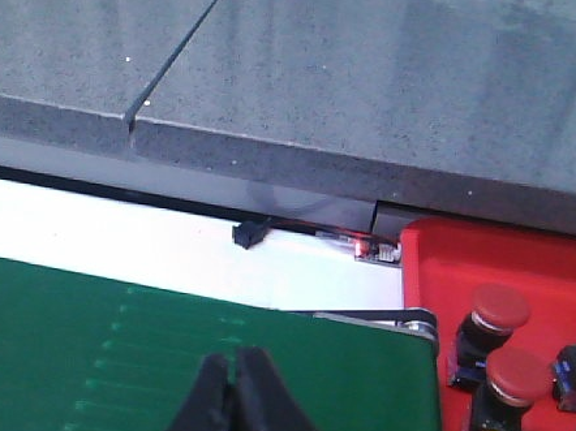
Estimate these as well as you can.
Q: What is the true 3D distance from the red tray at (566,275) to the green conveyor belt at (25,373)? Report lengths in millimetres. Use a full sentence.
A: Measured in 3D, the distance from the red tray at (566,275) to the green conveyor belt at (25,373) is 446 millimetres.
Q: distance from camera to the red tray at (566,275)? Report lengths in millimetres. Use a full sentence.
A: The distance between the lens and the red tray at (566,275) is 551 millimetres.
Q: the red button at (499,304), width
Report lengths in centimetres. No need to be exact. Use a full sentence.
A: A grasp on the red button at (499,304) requires a jaw opening of about 3 centimetres.
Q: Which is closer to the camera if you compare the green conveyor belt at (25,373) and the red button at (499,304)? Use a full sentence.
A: In the depth comparison of the green conveyor belt at (25,373) and the red button at (499,304), the closer one is the green conveyor belt.
